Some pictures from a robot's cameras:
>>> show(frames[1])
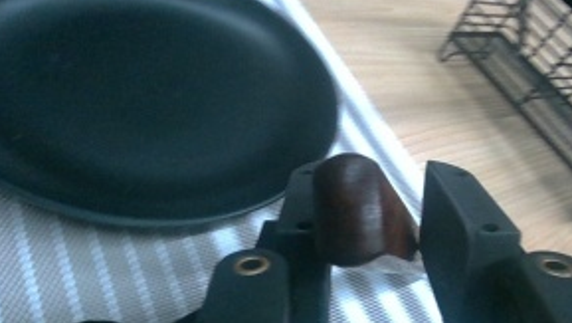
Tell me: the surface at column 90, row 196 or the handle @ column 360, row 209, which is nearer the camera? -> the handle @ column 360, row 209
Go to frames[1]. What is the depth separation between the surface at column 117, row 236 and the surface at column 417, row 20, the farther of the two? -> 0.23 m
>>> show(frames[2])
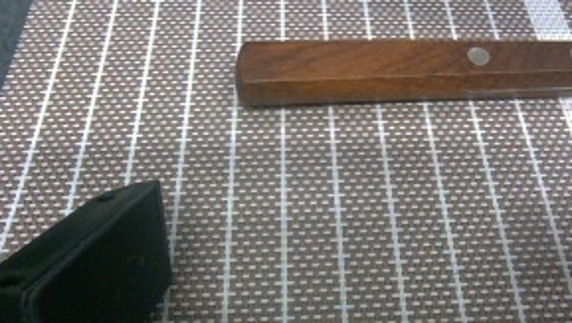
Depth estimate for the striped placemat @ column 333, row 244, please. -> 0.10 m
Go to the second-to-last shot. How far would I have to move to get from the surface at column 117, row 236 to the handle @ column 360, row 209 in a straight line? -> 0.16 m
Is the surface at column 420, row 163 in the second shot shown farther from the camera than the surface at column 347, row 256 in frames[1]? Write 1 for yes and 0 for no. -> 1
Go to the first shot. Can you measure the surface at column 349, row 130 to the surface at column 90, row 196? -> 0.17 m
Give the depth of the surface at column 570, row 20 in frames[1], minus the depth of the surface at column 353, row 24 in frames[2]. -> 0.45 m
